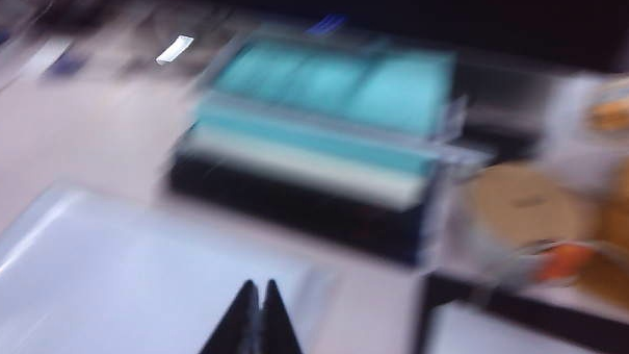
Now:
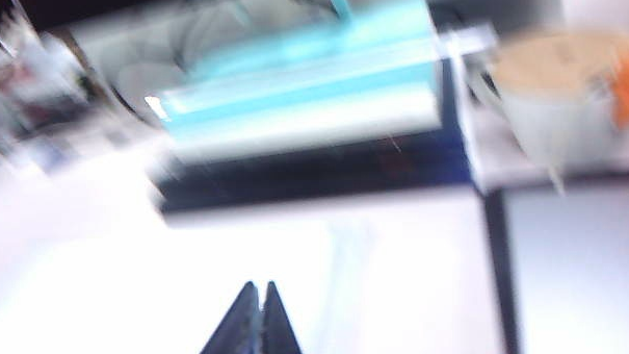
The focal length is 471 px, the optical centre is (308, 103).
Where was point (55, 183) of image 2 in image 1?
[71, 97]
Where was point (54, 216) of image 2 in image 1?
[70, 138]
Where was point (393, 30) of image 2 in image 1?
[417, 103]
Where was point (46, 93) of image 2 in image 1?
out of view
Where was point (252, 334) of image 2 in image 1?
on the gripper
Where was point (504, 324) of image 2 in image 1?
out of view
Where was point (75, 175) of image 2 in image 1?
[90, 95]
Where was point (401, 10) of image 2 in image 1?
[429, 77]
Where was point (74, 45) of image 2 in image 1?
out of view
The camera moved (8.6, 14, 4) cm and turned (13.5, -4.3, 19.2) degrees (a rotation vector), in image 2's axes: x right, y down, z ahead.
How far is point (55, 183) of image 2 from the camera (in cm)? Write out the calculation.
Same point in image 1: (71, 97)
Lens distortion: small
With the camera's turn undone = (71, 97) rotated by (-13.5, 4.3, -19.2) degrees = (134, 280)
Shift in y = 280 − 183 = 97 px
Pixels from centre = 280 − 103 = 177 px
Depth = (focal length × move down − pixels from centre × move ahead) ÷ shift = (471 × 14 − 177 × 4) ÷ 97 = (6594 − 708) ÷ 97 = 5886 ÷ 97 = 60.7 cm
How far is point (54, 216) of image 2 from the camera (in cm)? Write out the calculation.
Same point in image 1: (70, 138)
Lens distortion: small
With the camera's turn undone = (70, 138) rotated by (-13.5, 4.3, -19.2) degrees = (142, 323)
Shift in y = 323 − 216 = 107 px
Pixels from centre = 323 − 103 = 220 px
Depth = (focal length × move down − pixels from centre × move ahead) ÷ shift = (471 × 14 − 220 × 4) ÷ 107 = (6594 − 880) ÷ 107 = 5714 ÷ 107 = 53.4 cm
